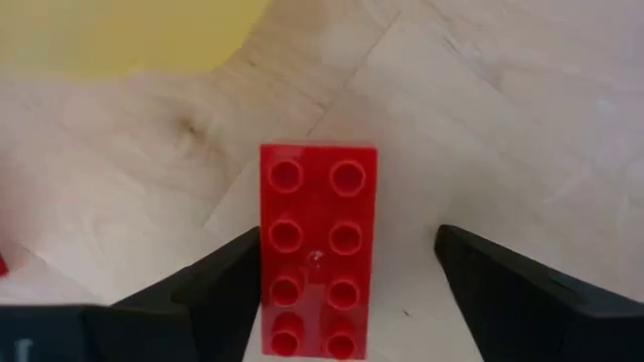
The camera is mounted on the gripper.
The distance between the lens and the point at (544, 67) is 9.0 centimetres.
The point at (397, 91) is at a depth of 9.2 centimetres.
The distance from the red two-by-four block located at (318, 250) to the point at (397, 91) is 5.0 centimetres.
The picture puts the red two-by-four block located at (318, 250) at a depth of 9.1 centimetres.
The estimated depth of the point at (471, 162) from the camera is 9.5 centimetres.
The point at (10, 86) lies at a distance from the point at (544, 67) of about 15.0 centimetres.
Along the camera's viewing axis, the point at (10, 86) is 9.1 centimetres out.
